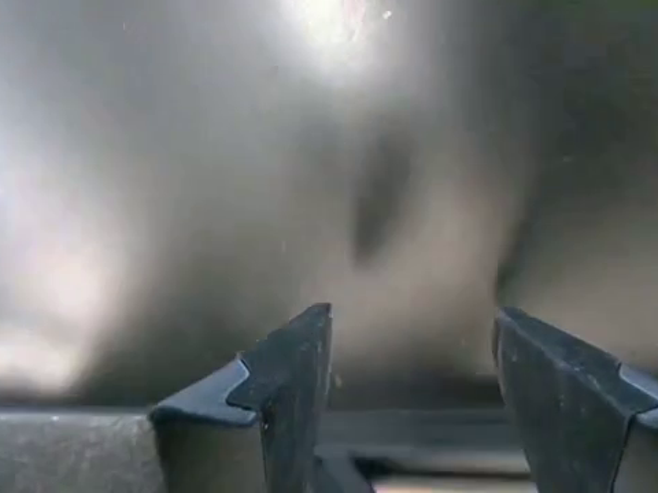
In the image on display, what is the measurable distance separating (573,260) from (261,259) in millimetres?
77

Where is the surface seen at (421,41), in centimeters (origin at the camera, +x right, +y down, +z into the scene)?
(1.8, -3.9, 8.2)

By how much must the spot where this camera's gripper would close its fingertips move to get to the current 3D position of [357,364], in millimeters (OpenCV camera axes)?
(-12, 14, 19)

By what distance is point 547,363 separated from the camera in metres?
0.073

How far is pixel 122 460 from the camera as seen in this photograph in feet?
0.121

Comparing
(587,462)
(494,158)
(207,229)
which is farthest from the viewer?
(207,229)

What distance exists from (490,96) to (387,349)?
0.233 feet

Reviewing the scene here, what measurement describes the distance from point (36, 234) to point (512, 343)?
13.8 centimetres

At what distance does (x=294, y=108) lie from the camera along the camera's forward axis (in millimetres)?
97

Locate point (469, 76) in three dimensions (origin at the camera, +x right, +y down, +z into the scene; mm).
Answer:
(27, -33, 83)

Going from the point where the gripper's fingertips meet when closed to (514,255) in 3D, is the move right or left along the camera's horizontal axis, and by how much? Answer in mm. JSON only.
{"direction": "right", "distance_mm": 22}

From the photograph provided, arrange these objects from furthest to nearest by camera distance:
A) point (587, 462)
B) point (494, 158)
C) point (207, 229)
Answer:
point (207, 229), point (494, 158), point (587, 462)

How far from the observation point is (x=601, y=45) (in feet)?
0.248

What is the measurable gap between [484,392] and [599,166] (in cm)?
6.6

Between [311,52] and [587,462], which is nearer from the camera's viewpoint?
[587,462]

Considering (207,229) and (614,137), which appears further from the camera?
(207,229)

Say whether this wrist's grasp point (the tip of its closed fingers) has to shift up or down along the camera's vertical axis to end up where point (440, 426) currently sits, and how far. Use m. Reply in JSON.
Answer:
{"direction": "down", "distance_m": 0.029}

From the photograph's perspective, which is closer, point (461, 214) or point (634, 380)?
point (634, 380)

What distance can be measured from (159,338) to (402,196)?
95mm

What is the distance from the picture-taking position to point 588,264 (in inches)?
3.72

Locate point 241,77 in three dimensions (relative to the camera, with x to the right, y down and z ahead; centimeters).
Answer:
(-1.8, -3.6, 9.7)

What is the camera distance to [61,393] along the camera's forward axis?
0.583 feet

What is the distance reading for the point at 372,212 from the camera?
0.103 m

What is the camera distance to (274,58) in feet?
0.304

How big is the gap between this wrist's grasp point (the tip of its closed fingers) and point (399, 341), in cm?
1.3

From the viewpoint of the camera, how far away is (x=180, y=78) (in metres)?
0.101

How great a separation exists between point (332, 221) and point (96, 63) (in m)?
0.064
